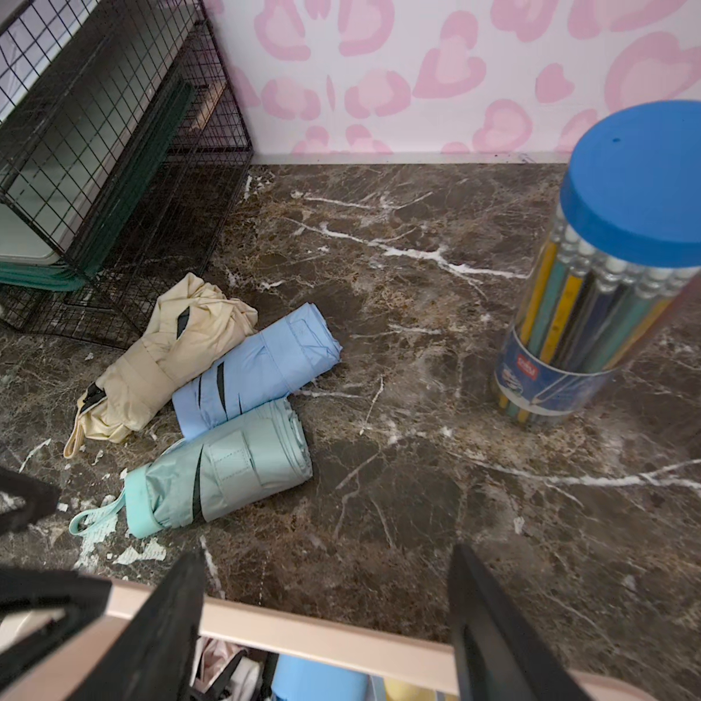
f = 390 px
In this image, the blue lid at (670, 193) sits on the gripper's right.
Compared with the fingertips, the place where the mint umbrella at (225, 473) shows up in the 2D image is higher.
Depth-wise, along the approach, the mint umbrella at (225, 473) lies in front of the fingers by 174 mm.
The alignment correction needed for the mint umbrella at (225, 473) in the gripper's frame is 68 mm to the left and 130 mm down.
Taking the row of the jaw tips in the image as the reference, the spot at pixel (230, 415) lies above it.
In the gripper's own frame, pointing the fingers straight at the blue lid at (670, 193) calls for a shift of 125 mm to the right and 73 mm up.
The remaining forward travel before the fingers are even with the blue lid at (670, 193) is 87 mm.
